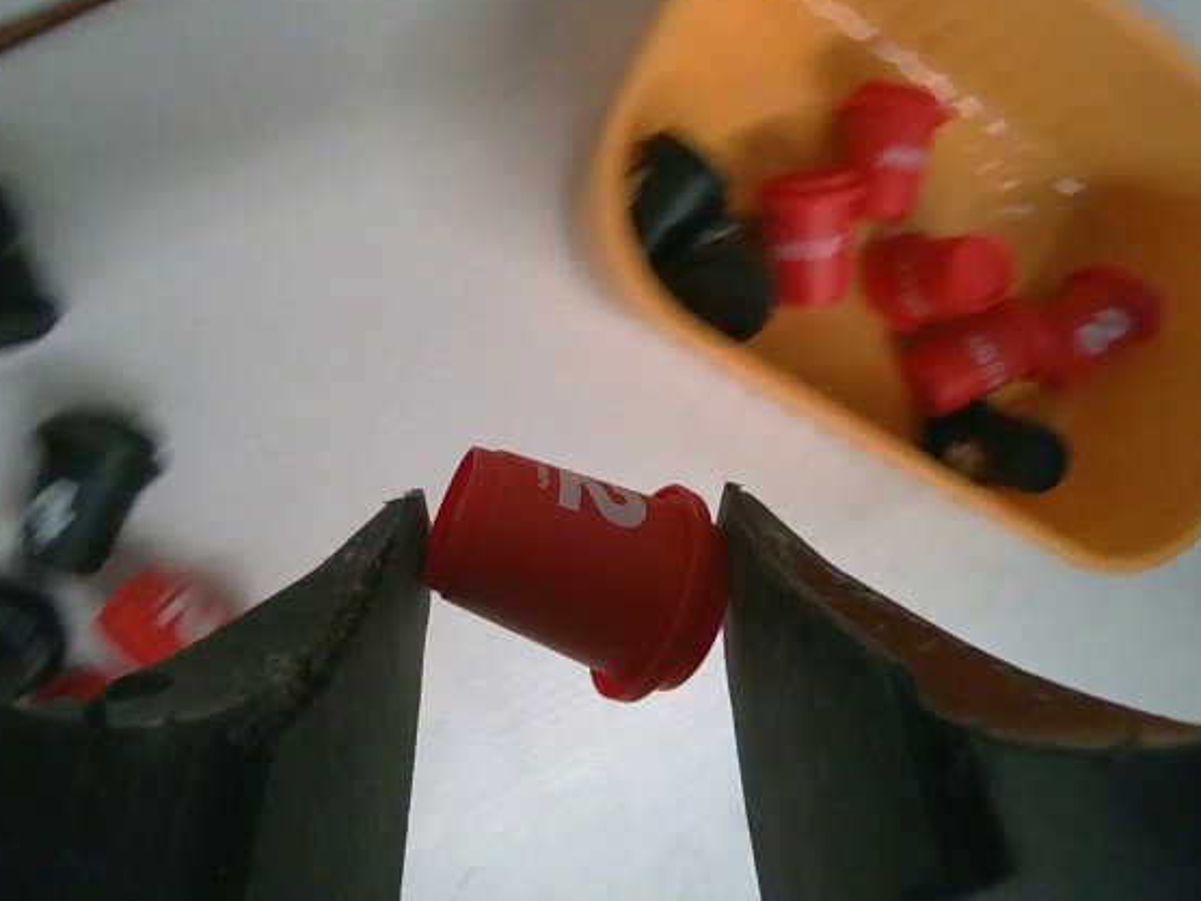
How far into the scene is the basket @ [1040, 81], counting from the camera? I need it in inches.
approximately 11.9in

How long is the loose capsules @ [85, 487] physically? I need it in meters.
approximately 0.047m

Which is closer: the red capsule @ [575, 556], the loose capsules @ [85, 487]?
the red capsule

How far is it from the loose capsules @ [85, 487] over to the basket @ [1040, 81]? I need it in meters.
approximately 0.344m

